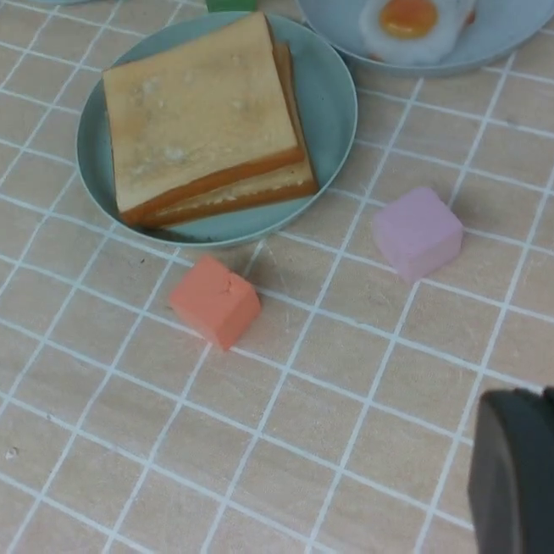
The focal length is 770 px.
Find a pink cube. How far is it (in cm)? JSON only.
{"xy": [418, 226], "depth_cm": 41.7}
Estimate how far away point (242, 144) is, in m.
0.45
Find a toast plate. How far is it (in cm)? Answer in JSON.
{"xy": [324, 78], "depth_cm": 51.0}
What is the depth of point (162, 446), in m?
0.42
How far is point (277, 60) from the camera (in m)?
0.47
